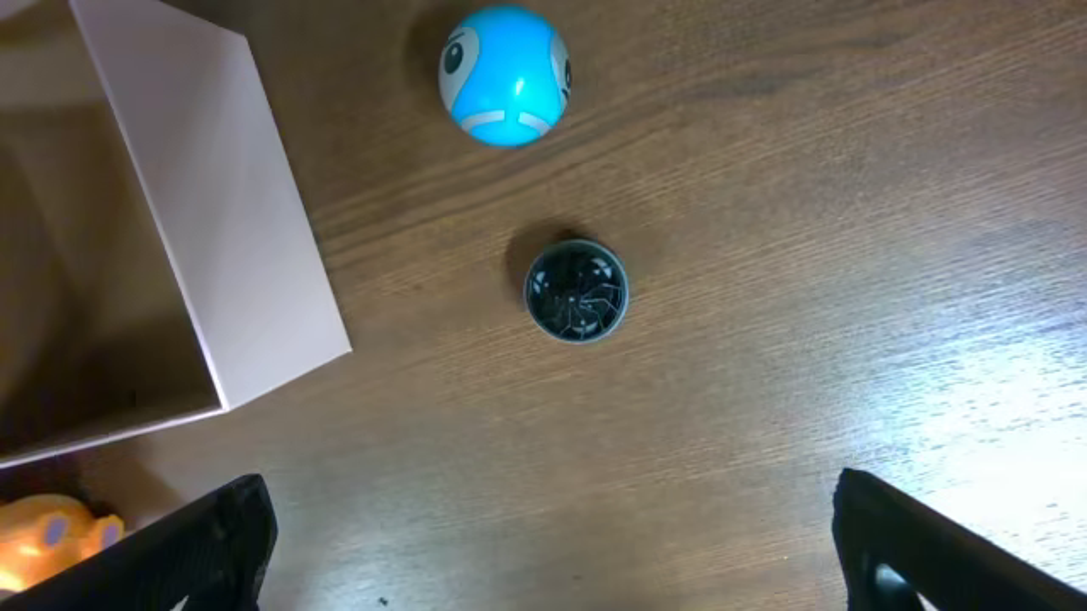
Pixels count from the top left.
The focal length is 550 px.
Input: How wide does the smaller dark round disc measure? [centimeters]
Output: ~5.1 cm.
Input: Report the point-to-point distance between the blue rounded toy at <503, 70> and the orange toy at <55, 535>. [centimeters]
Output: ~40.9 cm.
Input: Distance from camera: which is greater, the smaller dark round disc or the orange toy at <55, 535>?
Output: The orange toy.
